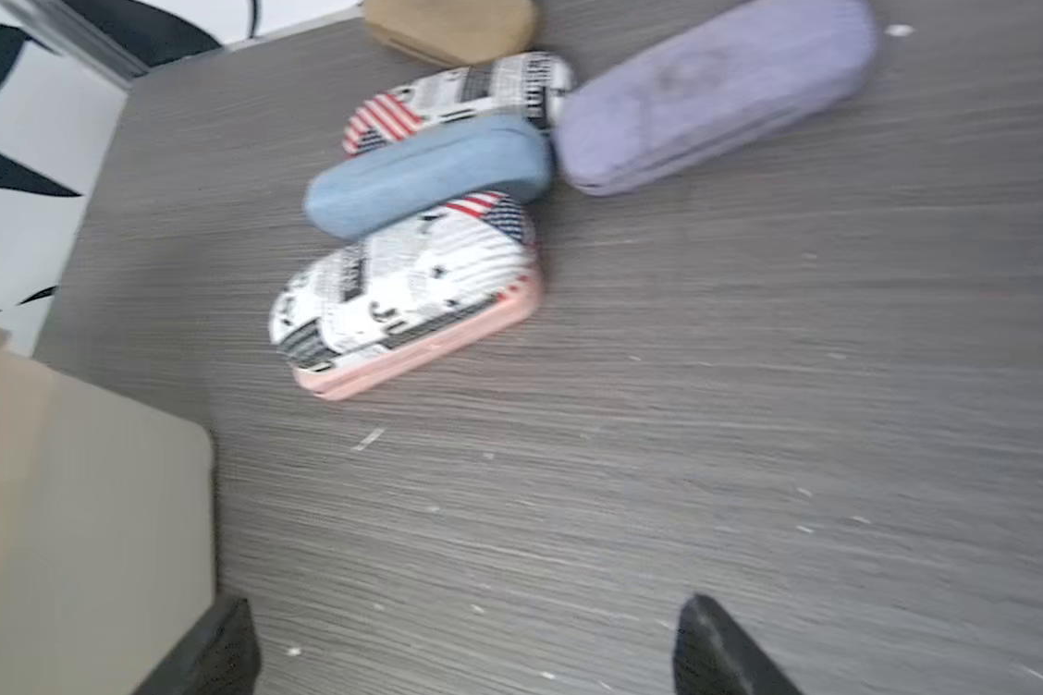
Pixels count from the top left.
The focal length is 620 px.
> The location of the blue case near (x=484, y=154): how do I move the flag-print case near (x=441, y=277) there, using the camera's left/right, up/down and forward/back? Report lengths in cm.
2.2 cm right; 6.4 cm up; 3.4 cm forward
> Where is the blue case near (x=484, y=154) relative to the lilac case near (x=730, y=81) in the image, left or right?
left
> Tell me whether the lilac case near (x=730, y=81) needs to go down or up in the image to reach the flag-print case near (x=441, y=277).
down
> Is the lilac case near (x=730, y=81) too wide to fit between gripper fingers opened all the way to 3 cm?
yes
